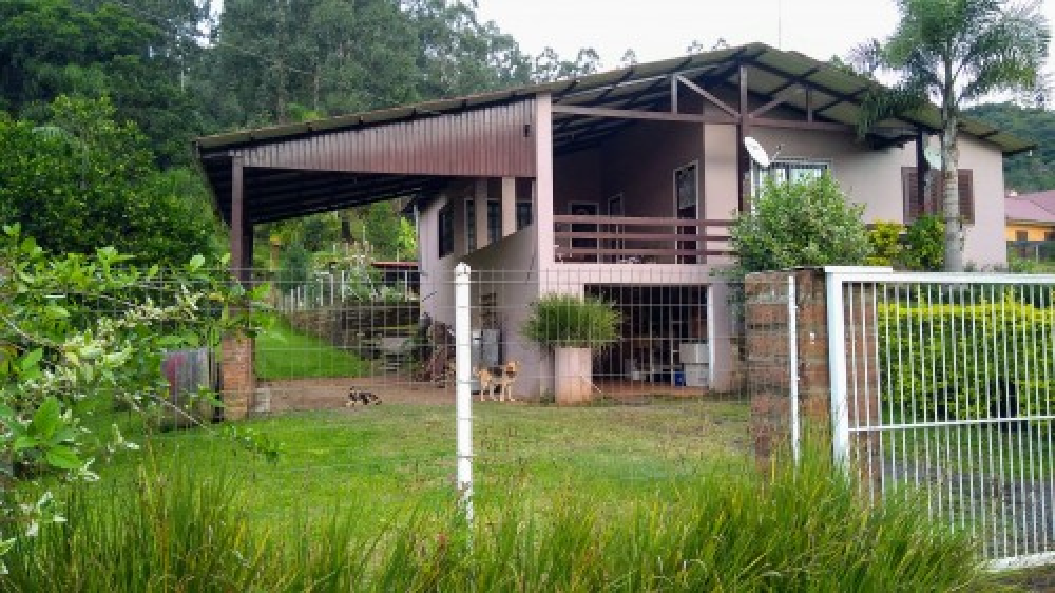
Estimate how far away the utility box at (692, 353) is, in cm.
753.3
